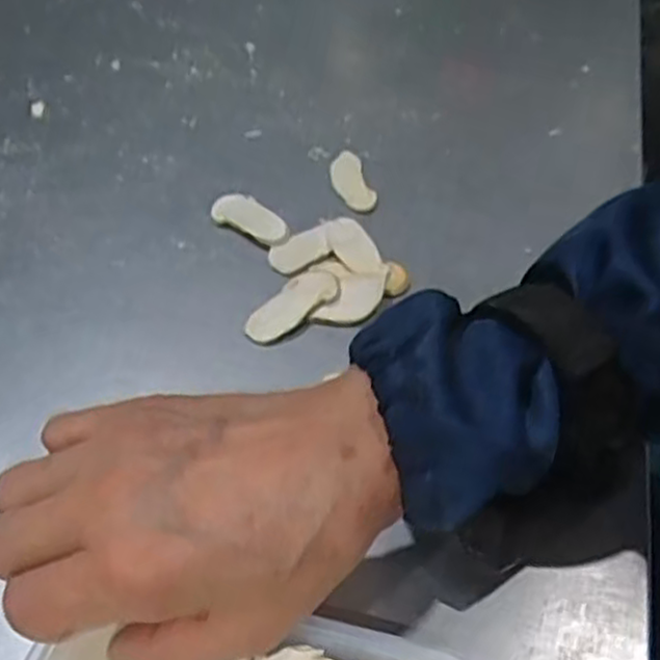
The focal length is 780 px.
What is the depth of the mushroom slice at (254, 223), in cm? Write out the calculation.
Edge pixels: (214, 202), (287, 236)
Real size ≈ 4.5 cm
Apparent size = √((287 - 214)² + (236 - 202)²) = 81 px
Distance = focal length · real size / apparent size = 780 · 4.5 / 81 = 43.3 cm
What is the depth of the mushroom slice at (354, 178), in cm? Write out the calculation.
Edge pixels: (341, 151), (370, 212)
Real size ≈ 4.0 cm
Apparent size = √((370 - 341)² + (212 - 151)²) = 68 px
Distance = focal length · real size / apparent size = 780 · 4.0 / 68 = 45.9 cm
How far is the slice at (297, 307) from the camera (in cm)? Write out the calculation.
Edge pixels: (250, 339), (331, 273)
Real size ≈ 5.4 cm
Apparent size = √((331 - 250)² + (339 - 273)²) = 104 px
Distance = focal length · real size / apparent size = 780 · 5.4 / 104 = 40.5 cm
